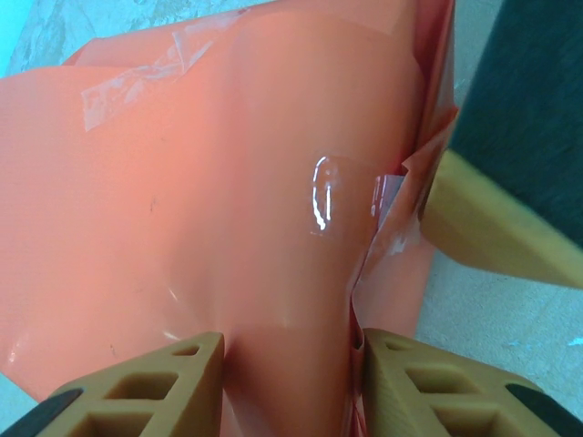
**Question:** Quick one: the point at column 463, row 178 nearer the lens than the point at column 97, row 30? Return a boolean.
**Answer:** True

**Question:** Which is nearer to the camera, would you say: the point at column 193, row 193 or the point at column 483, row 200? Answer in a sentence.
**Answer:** Comparing the point at column 193, row 193 and the point at column 483, row 200, the smaller distance from the camera belongs to the point at column 483, row 200.

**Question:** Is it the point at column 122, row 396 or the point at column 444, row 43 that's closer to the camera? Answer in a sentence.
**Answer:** Depth-wise, of the point at column 122, row 396 and the point at column 444, row 43, the nearer is the point at column 122, row 396.

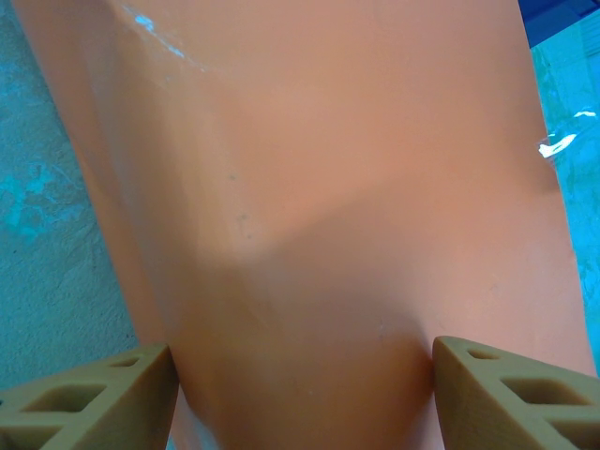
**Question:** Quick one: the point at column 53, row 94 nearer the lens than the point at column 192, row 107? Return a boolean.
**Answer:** False

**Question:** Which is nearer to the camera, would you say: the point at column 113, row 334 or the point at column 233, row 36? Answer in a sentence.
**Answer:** Comparing the point at column 113, row 334 and the point at column 233, row 36, the smaller distance from the camera belongs to the point at column 233, row 36.

